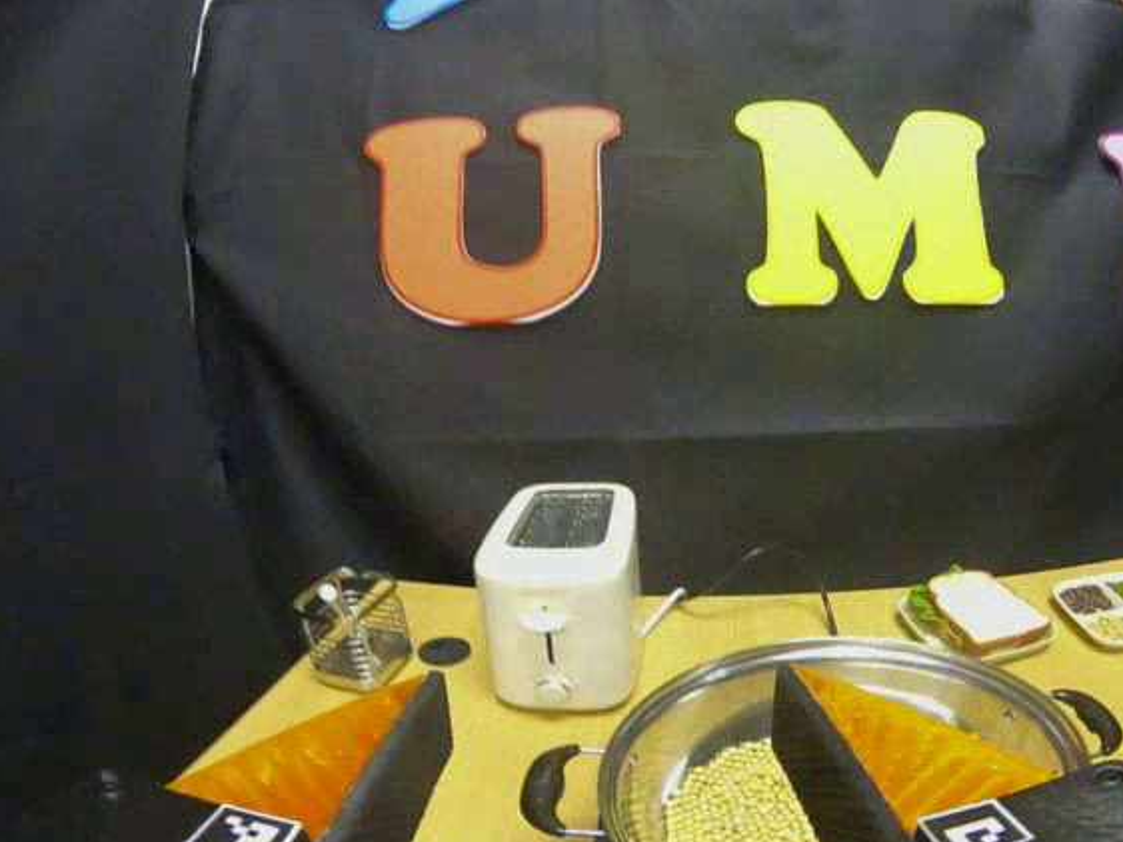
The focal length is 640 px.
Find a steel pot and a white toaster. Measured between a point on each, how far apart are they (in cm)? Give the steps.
Steel pot: at (674, 731), depth ≈ 31.7 cm
White toaster: at (556, 595), depth ≈ 44.1 cm
Gap in the image plane ≈ 9.4 cm
Depth gap = 44.1 - 31.7 = 12.4 cm
Total distance = √(gap in the image plane² + depth gap²) = √(9.4² + 12.4²) = 15.6 cm
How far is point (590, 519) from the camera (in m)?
0.54
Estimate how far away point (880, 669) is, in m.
0.35
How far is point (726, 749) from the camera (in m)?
0.32
